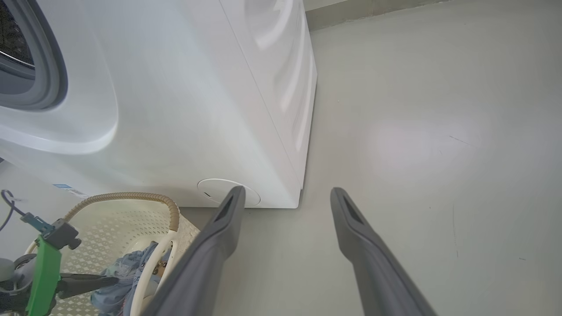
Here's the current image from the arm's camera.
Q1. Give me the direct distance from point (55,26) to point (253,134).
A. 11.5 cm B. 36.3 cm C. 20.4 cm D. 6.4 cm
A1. C. 20.4 cm

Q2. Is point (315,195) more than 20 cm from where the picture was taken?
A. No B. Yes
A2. B. Yes

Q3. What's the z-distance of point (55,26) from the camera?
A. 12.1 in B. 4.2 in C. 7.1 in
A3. C. 7.1 in

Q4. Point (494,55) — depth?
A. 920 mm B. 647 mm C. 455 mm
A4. C. 455 mm

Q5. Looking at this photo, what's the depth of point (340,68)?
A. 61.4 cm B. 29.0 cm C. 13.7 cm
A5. A. 61.4 cm

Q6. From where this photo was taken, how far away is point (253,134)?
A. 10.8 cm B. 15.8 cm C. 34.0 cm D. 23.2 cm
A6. D. 23.2 cm

